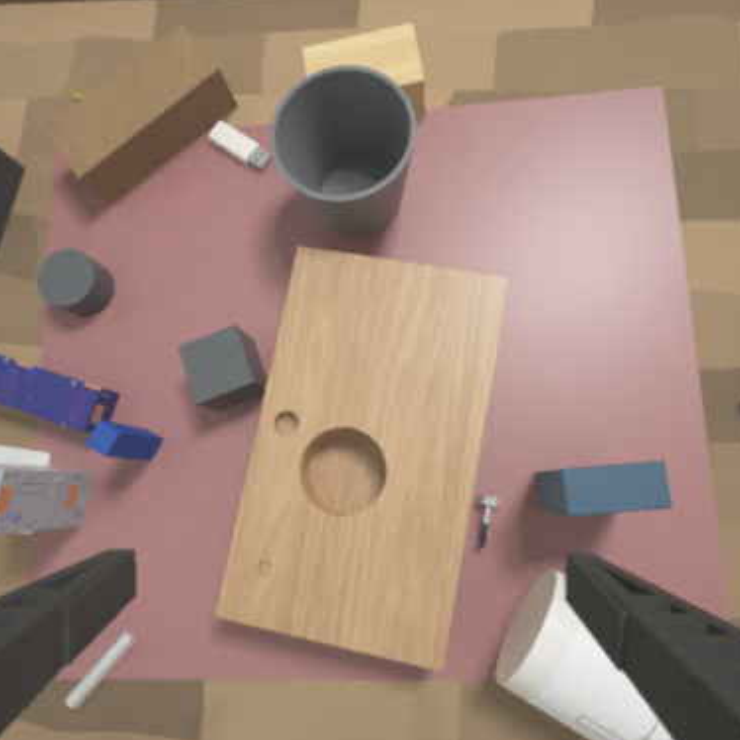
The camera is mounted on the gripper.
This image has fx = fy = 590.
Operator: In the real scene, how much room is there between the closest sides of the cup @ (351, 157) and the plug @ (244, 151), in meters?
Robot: 0.039
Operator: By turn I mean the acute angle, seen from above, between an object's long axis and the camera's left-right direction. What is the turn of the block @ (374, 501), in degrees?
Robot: 79
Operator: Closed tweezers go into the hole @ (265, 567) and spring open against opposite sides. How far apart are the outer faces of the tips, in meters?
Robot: 0.008
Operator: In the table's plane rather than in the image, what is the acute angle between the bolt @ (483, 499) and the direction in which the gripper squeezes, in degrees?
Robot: 80
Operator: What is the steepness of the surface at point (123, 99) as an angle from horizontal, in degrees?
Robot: 0
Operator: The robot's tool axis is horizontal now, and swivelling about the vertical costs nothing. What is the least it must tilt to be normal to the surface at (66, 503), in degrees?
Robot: 0
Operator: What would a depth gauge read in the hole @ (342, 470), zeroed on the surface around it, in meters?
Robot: 0.027
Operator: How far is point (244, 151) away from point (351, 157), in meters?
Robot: 0.075
